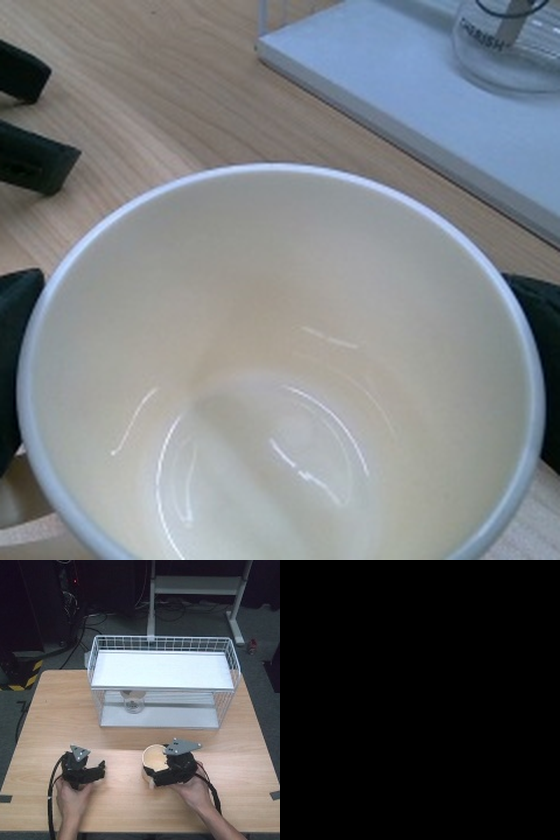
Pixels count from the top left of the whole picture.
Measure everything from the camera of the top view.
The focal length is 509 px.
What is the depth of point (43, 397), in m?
0.080
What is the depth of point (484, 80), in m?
0.241
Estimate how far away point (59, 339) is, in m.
0.086
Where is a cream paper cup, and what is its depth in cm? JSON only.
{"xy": [281, 377], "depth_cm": 13.0}
